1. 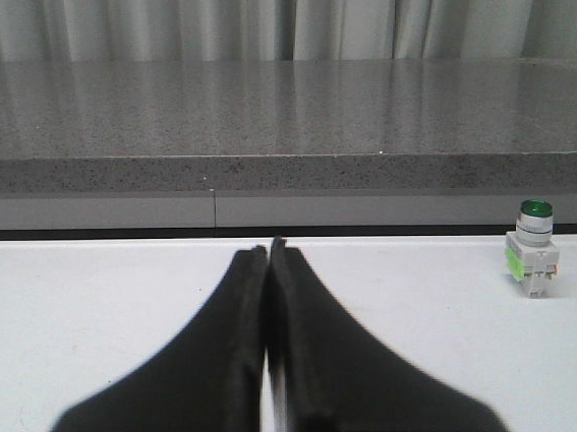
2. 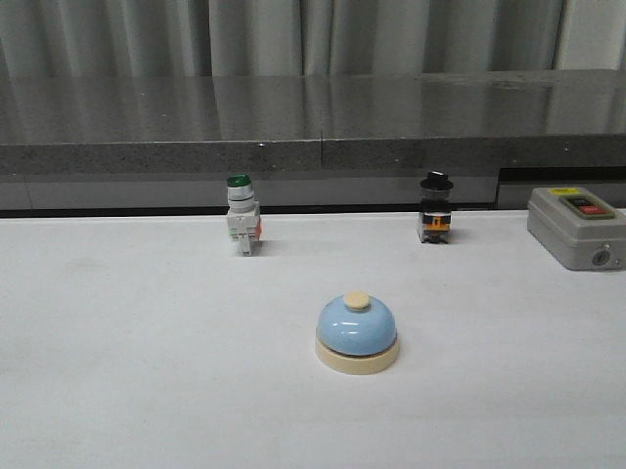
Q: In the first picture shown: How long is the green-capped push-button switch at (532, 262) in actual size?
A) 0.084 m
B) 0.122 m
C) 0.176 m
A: A
